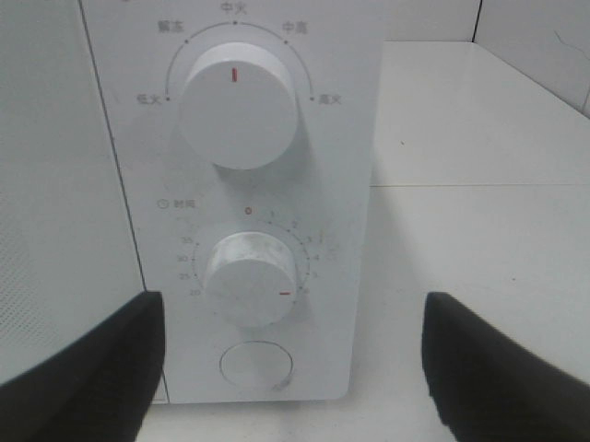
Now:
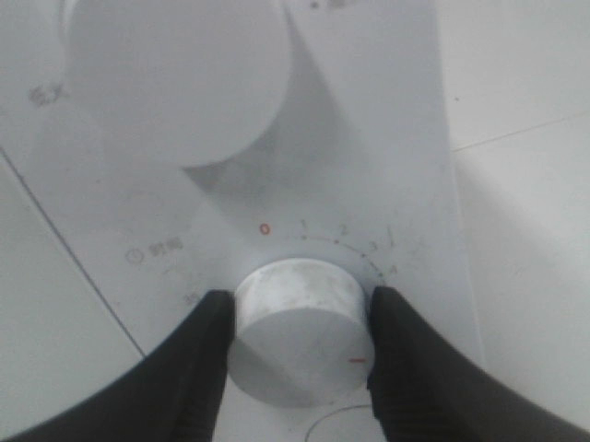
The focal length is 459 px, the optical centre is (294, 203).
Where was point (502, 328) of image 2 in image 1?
[374, 324]
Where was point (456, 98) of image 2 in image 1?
[399, 142]
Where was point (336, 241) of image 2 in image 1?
[288, 230]
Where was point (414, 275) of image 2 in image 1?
[327, 264]
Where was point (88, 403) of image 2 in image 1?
on the gripper
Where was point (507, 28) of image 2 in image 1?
[458, 94]
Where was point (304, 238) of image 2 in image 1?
[271, 222]
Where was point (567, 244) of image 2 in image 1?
[438, 278]
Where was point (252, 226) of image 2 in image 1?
[242, 207]
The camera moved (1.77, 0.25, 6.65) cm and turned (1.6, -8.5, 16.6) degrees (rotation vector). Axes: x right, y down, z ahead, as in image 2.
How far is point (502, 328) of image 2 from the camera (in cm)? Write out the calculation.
In image 1: (374, 324)
Lens distortion: small
With the camera's turn undone = (374, 324) rotated by (-1.6, 8.5, -16.6) degrees = (482, 304)
Disparity in y = 304 − 328 = -24 px
Pixels from centre = 304 − 203 = 101 px
Depth = (focal length × move down − pixels from centre × move ahead) ÷ disparity = (459 × 0.25 − 101 × 6.65) ÷ (-24) = (114.75 − 671.65) ÷ (-24) = -556.9 ÷ (-24) = 23.2 cm
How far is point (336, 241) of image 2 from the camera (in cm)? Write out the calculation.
In image 1: (288, 230)
Lens distortion: small
With the camera's turn undone = (288, 230) rotated by (-1.6, 8.5, -16.6) degrees = (366, 234)
Disparity in x = 366 − 336 = 30 px
Pixels from centre = 366 − 294 = 72 px
Depth = (focal length × move right − pixels from centre × move ahead) ÷ disparity = (459 × 1.77 − 72 × 6.65) ÷ 30 = (812.43 − 478.8) ÷ 30 = 333.63 ÷ 30 = 11.1 cm
